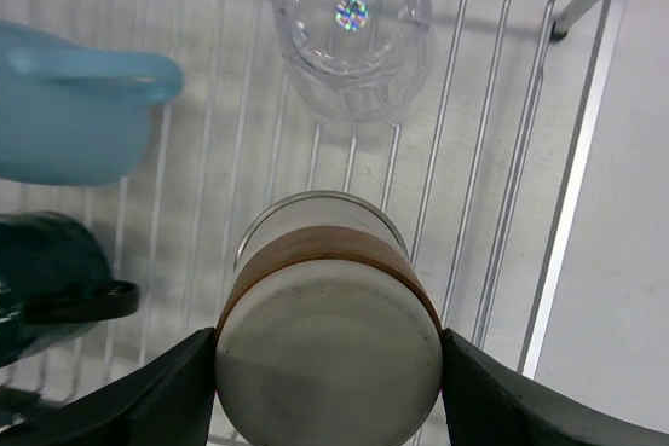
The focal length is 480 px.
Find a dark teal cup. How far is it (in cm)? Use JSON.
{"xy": [23, 283], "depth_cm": 24.0}
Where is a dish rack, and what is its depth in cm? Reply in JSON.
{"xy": [474, 174], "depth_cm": 32.1}
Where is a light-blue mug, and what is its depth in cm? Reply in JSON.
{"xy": [34, 108], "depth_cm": 21.0}
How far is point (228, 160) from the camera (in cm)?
33.9
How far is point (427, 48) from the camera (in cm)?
31.4
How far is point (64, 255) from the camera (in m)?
0.277
